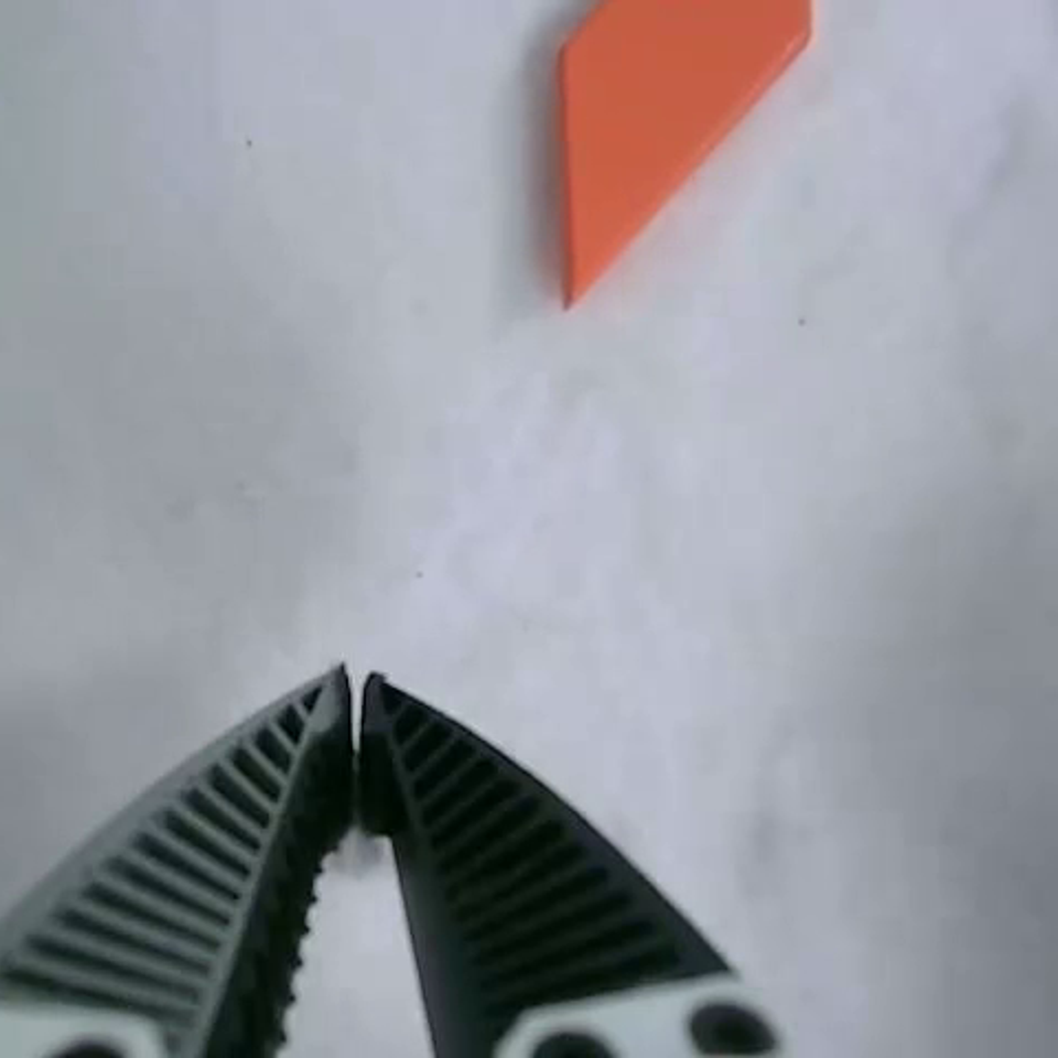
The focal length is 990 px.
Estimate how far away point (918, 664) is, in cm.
14.8
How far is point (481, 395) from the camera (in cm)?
14.9
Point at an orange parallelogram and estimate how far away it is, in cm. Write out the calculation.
Pixel: (675, 111)
Edges: (564, 39), (702, 163)
Size in the image = sqrt((702 - 564)**2 + (163 - 39)**2) = 186 px
True size ~ 2.5 cm
Depth = focal length * true size / size in the image = 990 * 2.5 / 186 = 13.3 cm
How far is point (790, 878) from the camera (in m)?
0.150
